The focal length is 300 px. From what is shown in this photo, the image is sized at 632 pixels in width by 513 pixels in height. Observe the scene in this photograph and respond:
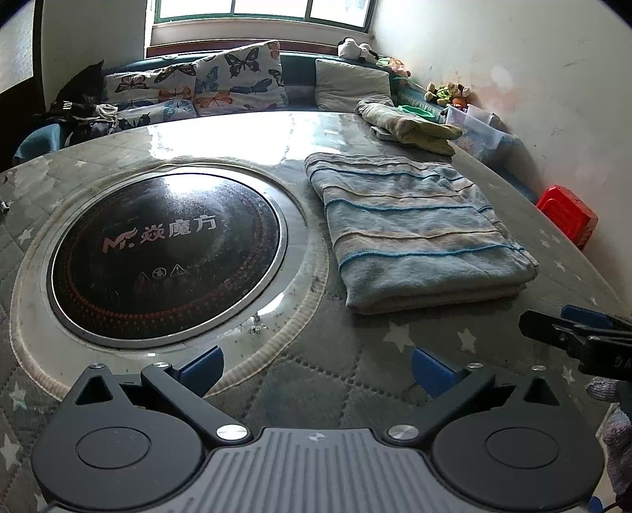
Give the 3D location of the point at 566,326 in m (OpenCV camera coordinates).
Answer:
(0.155, 0.031, 0.134)

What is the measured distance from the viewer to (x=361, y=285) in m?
0.196

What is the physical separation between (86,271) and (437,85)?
95.38 inches

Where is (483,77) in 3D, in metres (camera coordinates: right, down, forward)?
(1.101, -1.343, 1.397)

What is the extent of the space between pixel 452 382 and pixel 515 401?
0.030 m

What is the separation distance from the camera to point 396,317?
0.209 meters

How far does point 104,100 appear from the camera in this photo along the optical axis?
1108 millimetres

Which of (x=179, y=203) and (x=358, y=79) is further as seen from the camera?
(x=358, y=79)

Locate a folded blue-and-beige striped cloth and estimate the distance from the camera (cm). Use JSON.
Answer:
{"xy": [419, 233], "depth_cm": 24.8}

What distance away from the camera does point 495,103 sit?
140.0cm

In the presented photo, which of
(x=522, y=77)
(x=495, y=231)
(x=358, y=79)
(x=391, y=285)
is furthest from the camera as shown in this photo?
(x=358, y=79)

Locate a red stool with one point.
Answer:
(569,215)

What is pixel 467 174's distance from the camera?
1.485 feet

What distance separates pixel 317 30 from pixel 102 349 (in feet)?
9.620

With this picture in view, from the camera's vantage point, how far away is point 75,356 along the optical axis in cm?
13.9

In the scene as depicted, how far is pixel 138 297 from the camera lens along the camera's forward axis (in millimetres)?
187

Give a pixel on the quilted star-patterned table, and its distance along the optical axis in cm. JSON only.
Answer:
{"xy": [316, 391], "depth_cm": 16.1}

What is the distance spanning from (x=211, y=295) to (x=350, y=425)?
12.9 centimetres

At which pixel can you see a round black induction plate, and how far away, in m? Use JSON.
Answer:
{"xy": [166, 253], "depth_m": 0.221}

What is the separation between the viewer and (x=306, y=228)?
0.264m

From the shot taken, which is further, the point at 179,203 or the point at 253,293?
the point at 179,203
